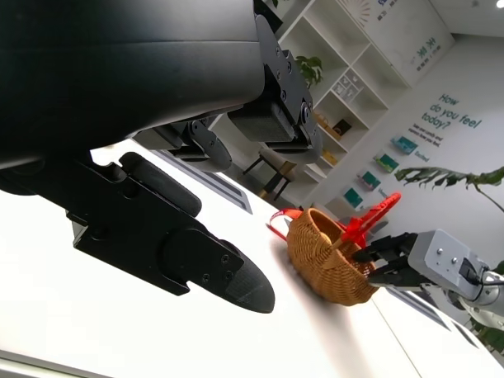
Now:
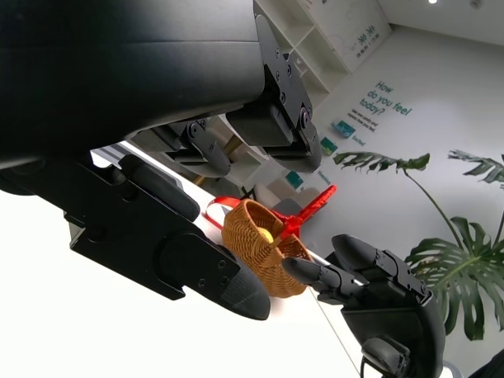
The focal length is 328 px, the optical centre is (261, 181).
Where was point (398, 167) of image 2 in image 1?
[469, 182]
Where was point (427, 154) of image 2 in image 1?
[502, 168]
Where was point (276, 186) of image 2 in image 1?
[335, 205]
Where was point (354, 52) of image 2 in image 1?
[413, 66]
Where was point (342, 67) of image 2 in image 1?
[401, 82]
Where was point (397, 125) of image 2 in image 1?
[465, 139]
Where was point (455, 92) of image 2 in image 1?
out of view
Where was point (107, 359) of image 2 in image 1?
[189, 342]
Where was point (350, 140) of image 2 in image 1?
[413, 156]
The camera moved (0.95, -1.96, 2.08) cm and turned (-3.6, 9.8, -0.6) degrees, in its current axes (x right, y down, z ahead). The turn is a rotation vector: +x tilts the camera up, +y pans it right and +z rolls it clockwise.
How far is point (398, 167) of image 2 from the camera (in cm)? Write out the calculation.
Match in image 1: (469, 182)
Lens distortion: small
Corrected for the turn = (469, 182) rotated by (3.6, -9.8, 0.6) degrees = (398, 164)
Shift in y = 164 - 167 = -3 px, too small to triangulate
Depth ≈ 201.1 cm
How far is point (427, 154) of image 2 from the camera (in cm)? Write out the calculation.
Match in image 1: (502, 168)
Lens distortion: small
Corrected for the turn = (502, 168) rotated by (3.6, -9.8, 0.6) degrees = (426, 152)
Shift in y = 152 - 154 = -2 px, too small to triangulate
Depth ≈ 192.5 cm
